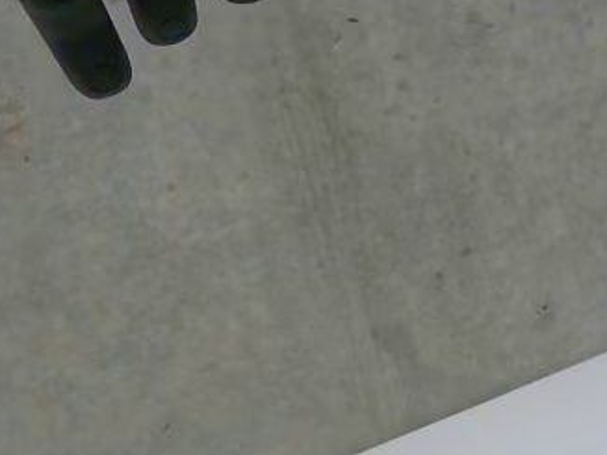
**Question:** Is the surface at (x=453, y=281) out past 600mm from the camera?
(A) No
(B) Yes
**Answer:** B

**Question:** Please give distance of the surface at (x=435, y=186) from the surface at (x=260, y=17).
(A) 131mm
(B) 434mm
(C) 238mm
(D) 791mm
**Answer:** C

**Question:** The surface at (x=435, y=186) is how far from the camera?
(A) 751mm
(B) 1351mm
**Answer:** A

**Question:** how far is the surface at (x=147, y=296) from the surface at (x=453, y=281) in real life
(A) 635mm
(B) 152mm
(C) 1297mm
(D) 311mm
**Answer:** D

**Question:** What is the true 3D distance from the surface at (x=437, y=192) to the surface at (x=496, y=221)?
(A) 8mm
(B) 37mm
(C) 77mm
(D) 17mm
**Answer:** C

**Question:** Camera distance of the surface at (x=496, y=221)?
(A) 768mm
(B) 2185mm
(C) 1296mm
(D) 3686mm
**Answer:** A

**Question:** Range to the surface at (x=576, y=279)?
(A) 795mm
(B) 1483mm
**Answer:** A

**Question:** How far does the surface at (x=260, y=17) lie from the point of view of this shot?
(A) 698mm
(B) 322mm
(C) 1510mm
(D) 149mm
**Answer:** A

